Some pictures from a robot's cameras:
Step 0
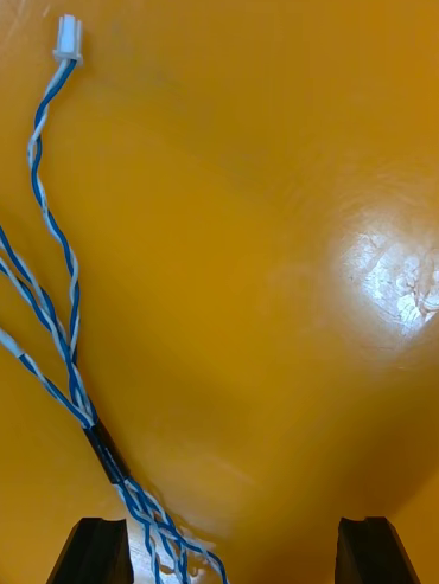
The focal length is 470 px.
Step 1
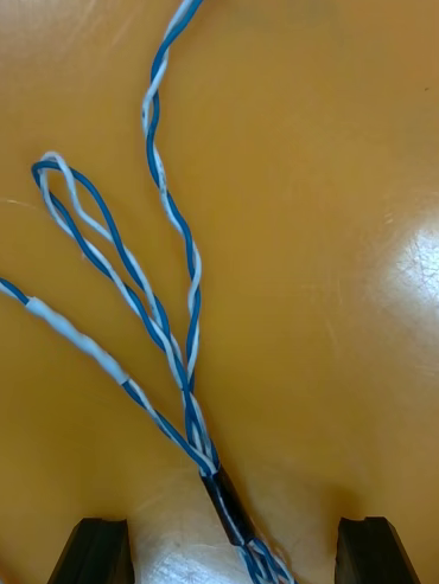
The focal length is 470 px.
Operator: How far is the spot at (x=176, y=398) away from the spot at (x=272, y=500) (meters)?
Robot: 0.032
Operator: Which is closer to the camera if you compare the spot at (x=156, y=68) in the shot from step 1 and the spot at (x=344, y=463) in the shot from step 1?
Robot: spot at (x=156, y=68) in the shot from step 1
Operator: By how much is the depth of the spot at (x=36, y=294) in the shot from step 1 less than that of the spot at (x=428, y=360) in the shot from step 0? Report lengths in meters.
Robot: 0.046
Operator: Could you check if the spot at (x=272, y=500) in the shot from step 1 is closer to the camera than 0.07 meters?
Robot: no
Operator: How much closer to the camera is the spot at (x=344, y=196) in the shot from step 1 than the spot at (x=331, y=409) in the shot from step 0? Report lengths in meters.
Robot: 0.047
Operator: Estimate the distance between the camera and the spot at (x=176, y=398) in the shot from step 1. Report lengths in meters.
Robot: 0.093
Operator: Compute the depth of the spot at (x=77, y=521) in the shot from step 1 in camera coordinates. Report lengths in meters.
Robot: 0.099
